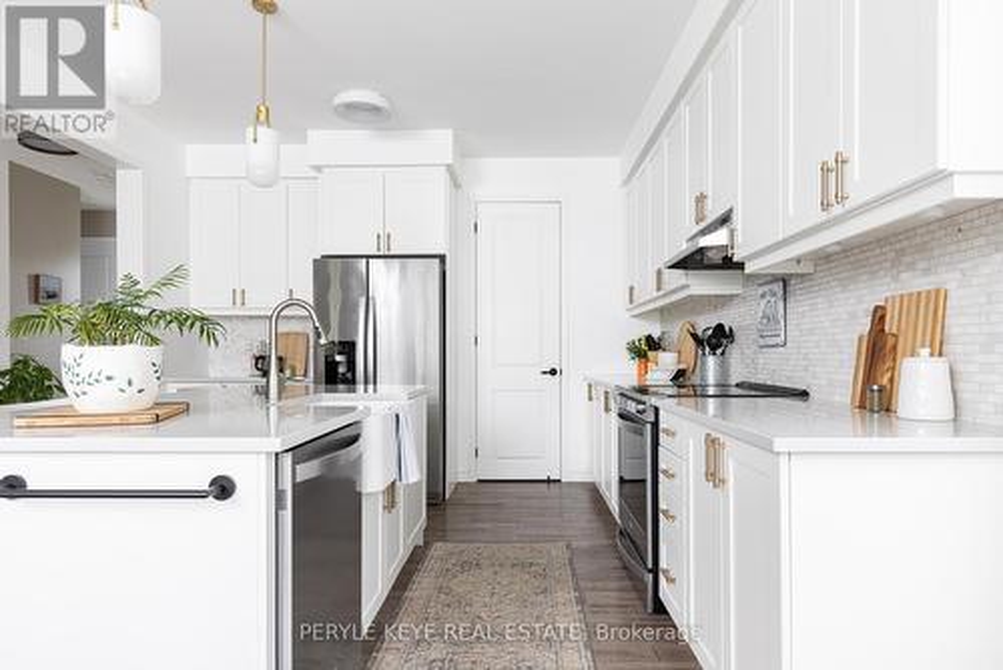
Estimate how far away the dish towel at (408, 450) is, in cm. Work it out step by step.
Opposite edges: (407, 408), (409, 483)
True span: about 31.4 cm
Span in the image = sqrt((409 - 407)^2 + (483 - 408)^2) = 75 px
Focal length: about 600 px
Depth = focal length * true span / span in the image = 600 * 31.4 / 75 = 251.2 cm
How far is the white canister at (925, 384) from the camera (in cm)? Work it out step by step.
Opposite edges: (925, 347), (925, 421)
True span: about 19.4 cm
Span in the image = 421 - 347 = 74 px
Depth = focal length * true span / span in the image = 600 * 19.4 / 74 = 157.3 cm
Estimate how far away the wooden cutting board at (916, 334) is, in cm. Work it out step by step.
Opposite edges: (891, 295), (894, 411)
True span: about 33.7 cm
Span in the image = sqrt((894 - 891)^2 + (411 - 295)^2) = 116 px
Depth = focal length * true span / span in the image = 600 * 33.7 / 116 = 174.3 cm
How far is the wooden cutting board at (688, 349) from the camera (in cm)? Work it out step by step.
Opposite edges: (684, 321), (688, 377)
True span: about 37.7 cm
Span in the image = sqrt((688 - 684)^2 + (377 - 321)^2) = 56 px
Depth = focal length * true span / span in the image = 600 * 37.7 / 56 = 403.9 cm
